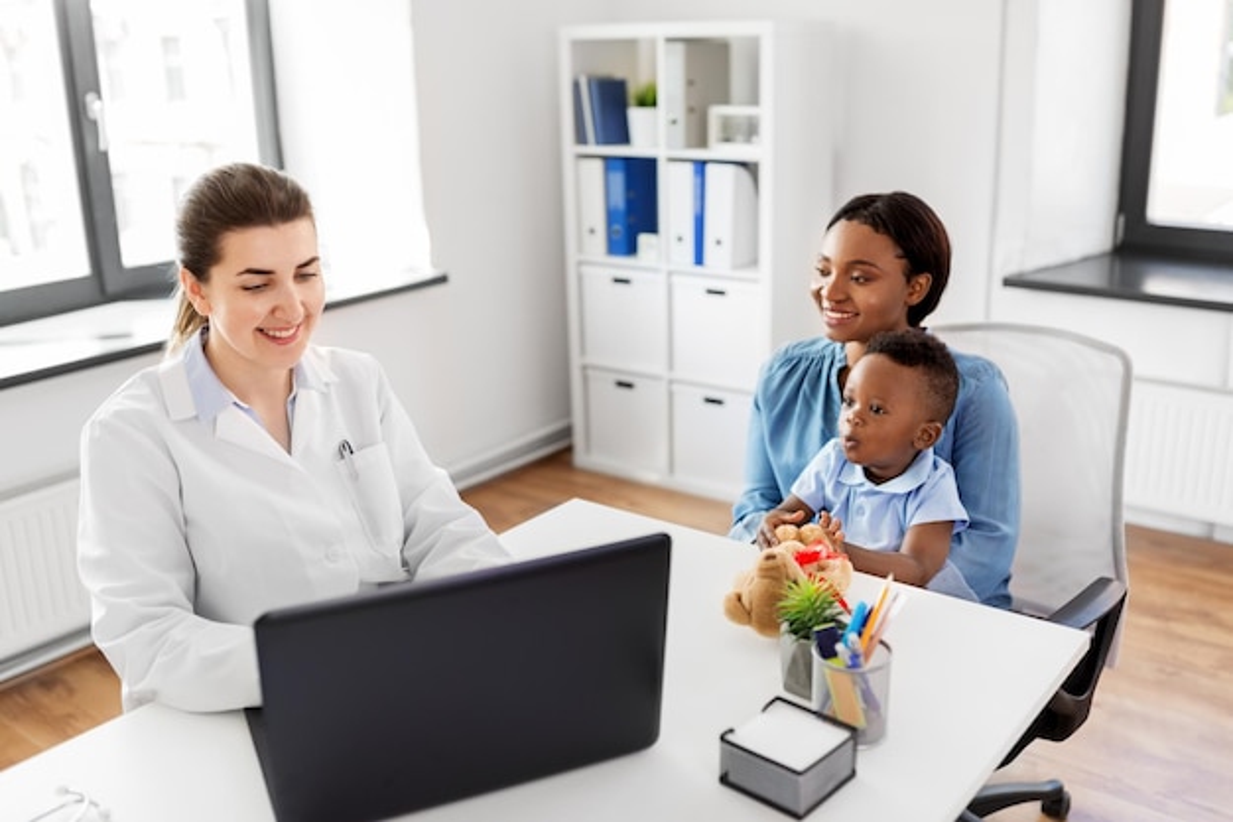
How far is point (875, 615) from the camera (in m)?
1.271
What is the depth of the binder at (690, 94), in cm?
383.1
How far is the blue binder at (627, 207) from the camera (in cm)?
401.6
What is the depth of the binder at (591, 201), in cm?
405.3
